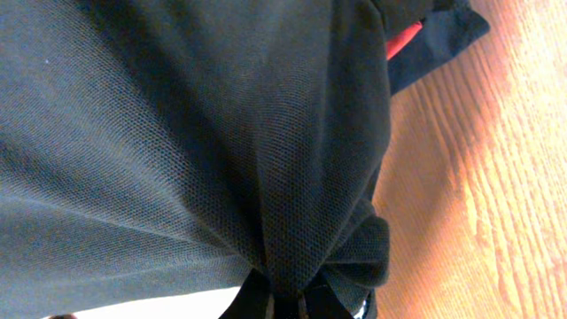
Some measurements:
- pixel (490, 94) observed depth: 28.3 centimetres
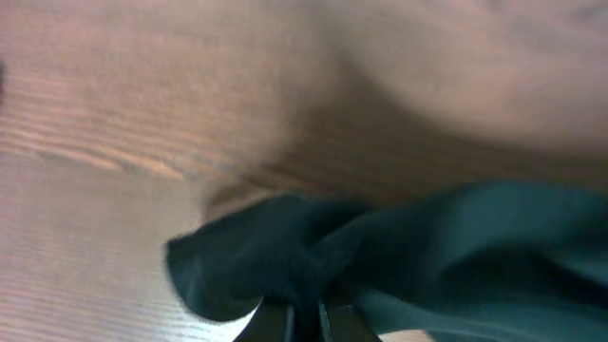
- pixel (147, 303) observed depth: 28.1 centimetres
